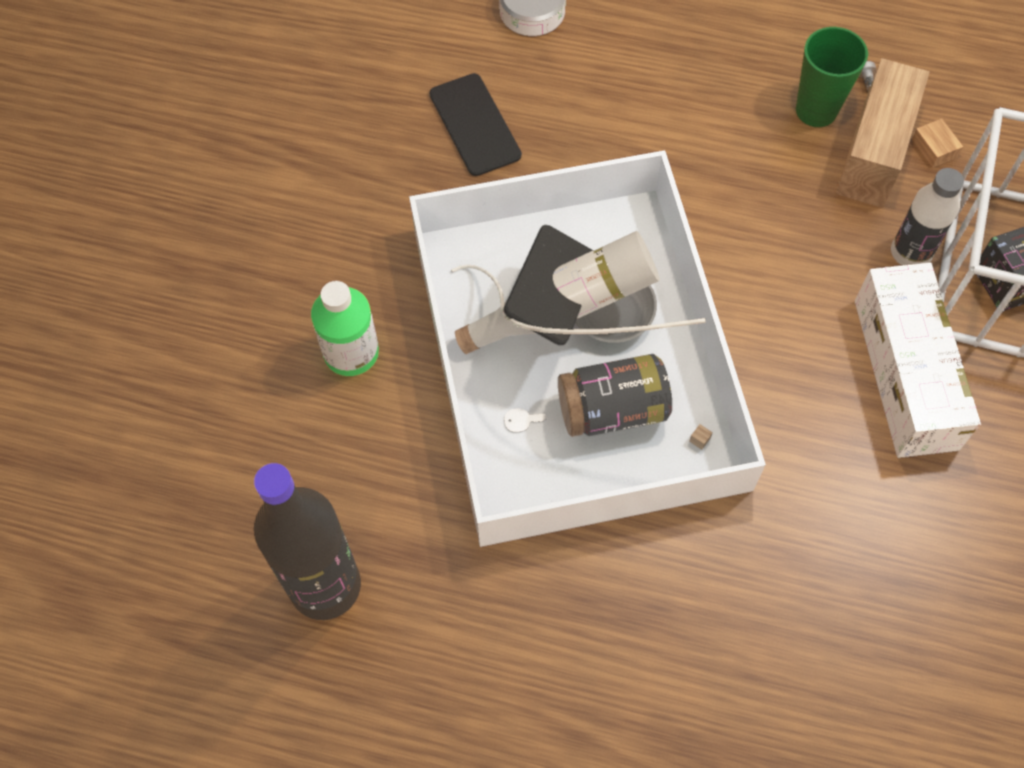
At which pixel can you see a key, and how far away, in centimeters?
[521, 420], 138.1 centimeters

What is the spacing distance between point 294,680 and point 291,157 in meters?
0.643

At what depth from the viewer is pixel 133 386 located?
141.0 centimetres

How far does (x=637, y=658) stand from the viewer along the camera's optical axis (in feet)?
4.177

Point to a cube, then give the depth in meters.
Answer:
[700,436], 1.356 meters

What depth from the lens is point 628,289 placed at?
134.6cm

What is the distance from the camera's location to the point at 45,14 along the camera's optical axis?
64.78 inches

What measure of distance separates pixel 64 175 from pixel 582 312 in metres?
0.672

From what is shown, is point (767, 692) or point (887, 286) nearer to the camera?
point (767, 692)

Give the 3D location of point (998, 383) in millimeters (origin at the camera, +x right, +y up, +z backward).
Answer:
(544, 1, -1402)

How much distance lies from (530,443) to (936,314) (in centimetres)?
46.2

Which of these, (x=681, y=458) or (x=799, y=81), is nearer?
(x=681, y=458)

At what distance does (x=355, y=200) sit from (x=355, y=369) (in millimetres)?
236

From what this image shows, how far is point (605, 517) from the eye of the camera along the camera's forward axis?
1326 mm

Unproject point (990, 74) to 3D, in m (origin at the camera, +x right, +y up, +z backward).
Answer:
(0.606, 0.392, -1.589)

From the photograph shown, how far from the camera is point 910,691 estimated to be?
1256 mm

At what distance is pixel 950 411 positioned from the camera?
1.309 m

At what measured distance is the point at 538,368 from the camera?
141.2 cm

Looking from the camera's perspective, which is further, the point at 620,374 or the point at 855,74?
the point at 855,74
